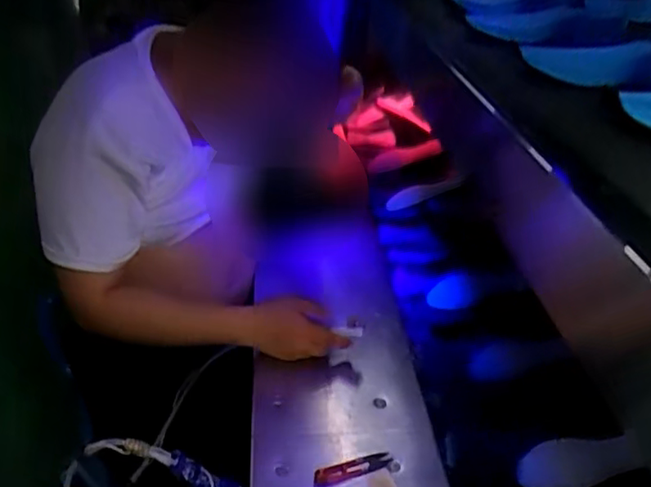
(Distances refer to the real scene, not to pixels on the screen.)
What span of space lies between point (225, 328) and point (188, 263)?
0.407 ft

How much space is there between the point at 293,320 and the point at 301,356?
2.30 inches

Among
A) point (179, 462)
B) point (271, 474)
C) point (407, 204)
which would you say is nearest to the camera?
point (179, 462)

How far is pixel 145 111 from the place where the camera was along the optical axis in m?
0.888

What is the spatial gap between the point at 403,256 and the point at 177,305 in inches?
21.80

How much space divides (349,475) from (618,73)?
601 mm

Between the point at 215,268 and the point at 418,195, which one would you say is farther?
the point at 418,195

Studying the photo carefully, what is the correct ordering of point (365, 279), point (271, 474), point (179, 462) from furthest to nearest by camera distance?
point (365, 279), point (271, 474), point (179, 462)

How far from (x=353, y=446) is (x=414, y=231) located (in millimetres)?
640

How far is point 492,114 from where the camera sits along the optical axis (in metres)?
1.111

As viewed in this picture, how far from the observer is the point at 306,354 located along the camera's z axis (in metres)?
0.910

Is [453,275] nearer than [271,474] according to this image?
No

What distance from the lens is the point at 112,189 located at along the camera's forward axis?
0.826 m

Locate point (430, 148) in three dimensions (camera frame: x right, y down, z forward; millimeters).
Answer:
(273, -247, 1629)

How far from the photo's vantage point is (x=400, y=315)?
118.7 cm

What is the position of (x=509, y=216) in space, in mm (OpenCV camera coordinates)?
(351, -51, 1195)

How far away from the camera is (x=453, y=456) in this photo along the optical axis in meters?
0.839

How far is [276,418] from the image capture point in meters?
0.817

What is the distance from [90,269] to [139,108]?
0.801 feet

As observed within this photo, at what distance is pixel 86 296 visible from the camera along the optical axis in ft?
2.897

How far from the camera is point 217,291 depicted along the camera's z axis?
1.080m

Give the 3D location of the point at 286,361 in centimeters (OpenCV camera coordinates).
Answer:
(-5.9, 17.9, 91.5)

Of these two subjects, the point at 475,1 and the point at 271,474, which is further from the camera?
the point at 475,1
